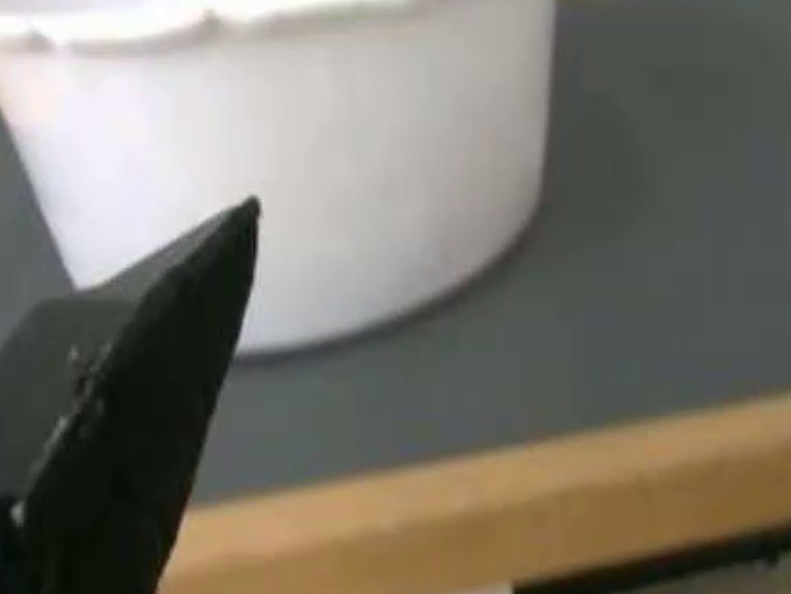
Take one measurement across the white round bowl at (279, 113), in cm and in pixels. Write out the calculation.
True span ≈ 18.7 cm
Edges: (36, 198), (555, 18)
Span in the image = √((555 - 36)² + (198 - 18)²) = 549 px
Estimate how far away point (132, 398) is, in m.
0.095
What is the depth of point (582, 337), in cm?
30.0
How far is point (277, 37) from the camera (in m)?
0.255
